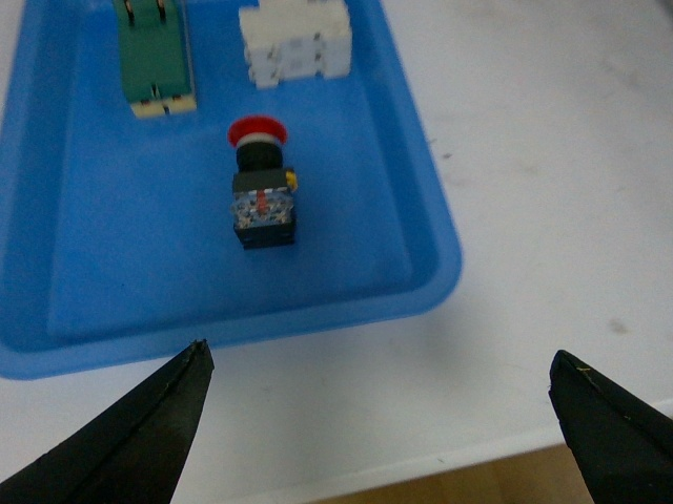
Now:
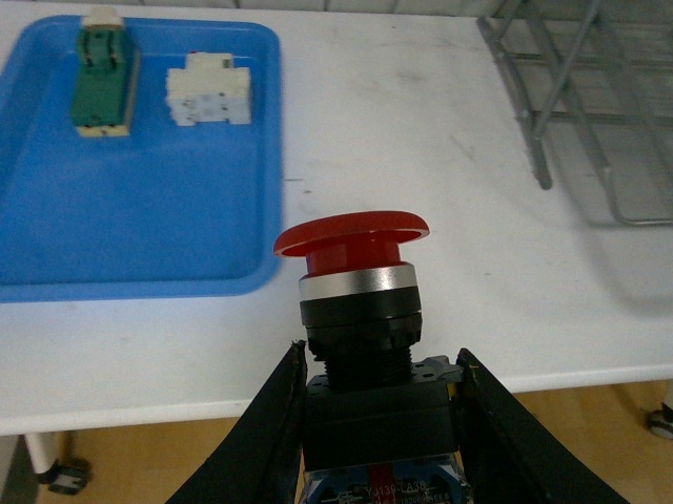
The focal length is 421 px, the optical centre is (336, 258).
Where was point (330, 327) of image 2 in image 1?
moved
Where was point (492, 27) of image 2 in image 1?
out of view
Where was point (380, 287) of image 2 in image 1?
moved
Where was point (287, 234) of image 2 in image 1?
moved
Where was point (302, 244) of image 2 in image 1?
moved
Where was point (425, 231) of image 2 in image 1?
moved
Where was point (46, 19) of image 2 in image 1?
out of view
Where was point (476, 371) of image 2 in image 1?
on the gripper
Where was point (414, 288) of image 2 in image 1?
moved
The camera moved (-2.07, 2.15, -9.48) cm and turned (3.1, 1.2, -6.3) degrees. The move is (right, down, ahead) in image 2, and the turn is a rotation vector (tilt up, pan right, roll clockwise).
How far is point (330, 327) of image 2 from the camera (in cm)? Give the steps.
Same point in image 1: it moved, so can't triangulate
Estimated depth ≈ 8.8 cm
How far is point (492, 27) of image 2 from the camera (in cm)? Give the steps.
Same point in image 1: out of view, so can't triangulate
Estimated depth ≈ 55.0 cm
